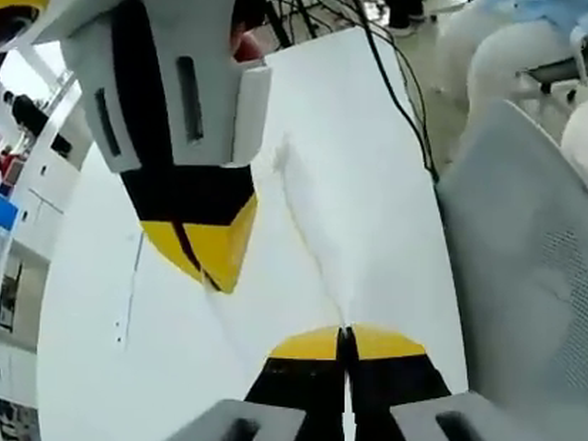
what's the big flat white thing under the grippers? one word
Table
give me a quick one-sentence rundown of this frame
Two robot grippers with yellow and black fingertips are working over a white table, with a grey seat on the right and a cluttered room behind.
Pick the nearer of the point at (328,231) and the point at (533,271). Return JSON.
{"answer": "point at (533,271)"}
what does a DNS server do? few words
turns domain names into IP addresses
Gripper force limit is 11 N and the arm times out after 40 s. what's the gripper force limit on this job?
The gripper force limit is 11 N.
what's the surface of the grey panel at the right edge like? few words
perforated, with small holes
